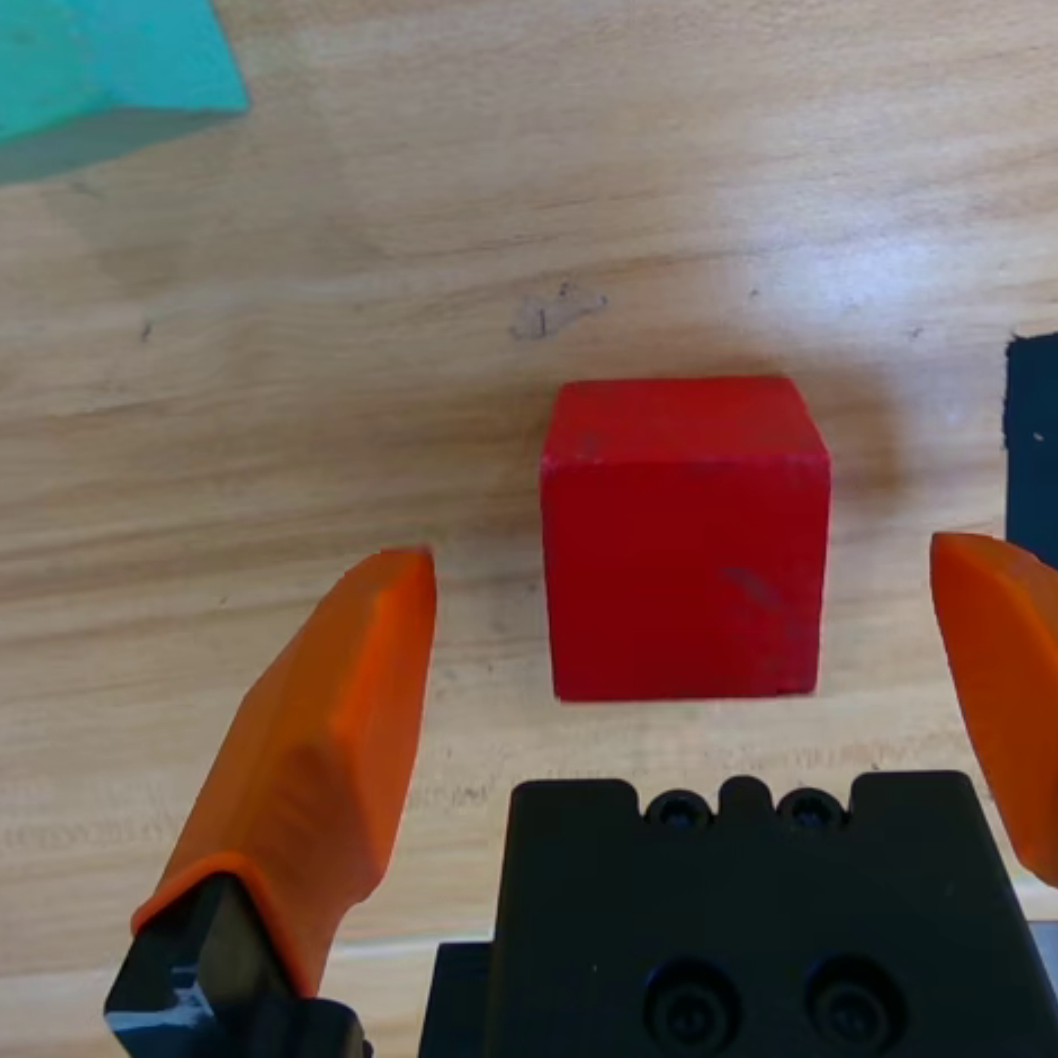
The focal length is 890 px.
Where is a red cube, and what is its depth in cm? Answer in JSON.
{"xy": [683, 543], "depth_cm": 12.3}
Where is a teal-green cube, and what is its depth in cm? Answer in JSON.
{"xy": [48, 70], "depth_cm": 9.9}
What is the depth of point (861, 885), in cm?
7.1
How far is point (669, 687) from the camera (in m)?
0.132
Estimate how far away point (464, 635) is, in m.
0.178
